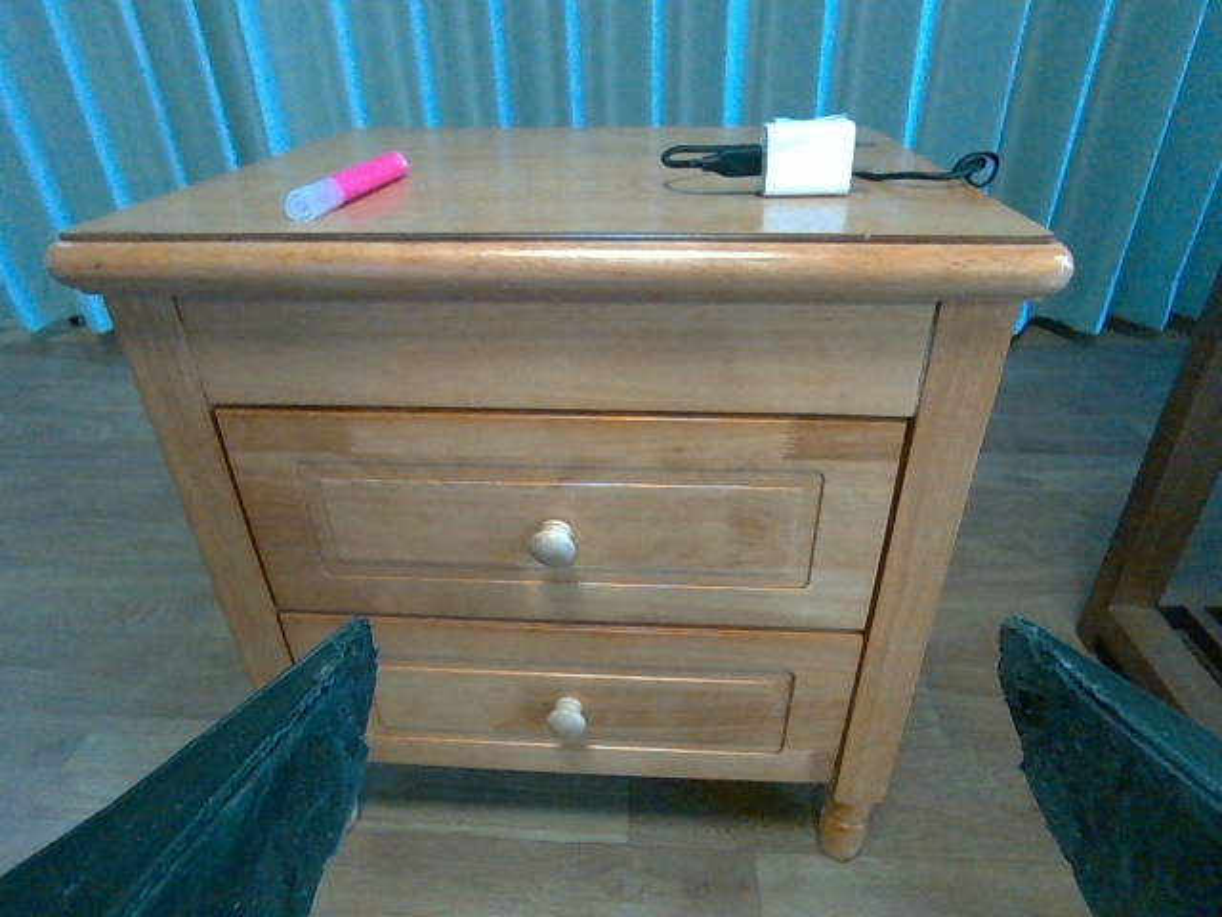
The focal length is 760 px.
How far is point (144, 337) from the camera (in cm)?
38.4
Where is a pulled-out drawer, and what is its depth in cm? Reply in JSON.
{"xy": [472, 692], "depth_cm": 51.2}
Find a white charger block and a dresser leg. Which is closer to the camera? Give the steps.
White charger block: at (808, 153), depth ≈ 39.3 cm
Dresser leg: at (842, 822), depth ≈ 57.2 cm
Compare the depths: 39.3 < 57.2
Closer to the camera: white charger block
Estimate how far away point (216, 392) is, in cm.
40.1
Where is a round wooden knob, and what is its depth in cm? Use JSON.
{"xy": [554, 545], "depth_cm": 41.5}
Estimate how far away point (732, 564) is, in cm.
44.0
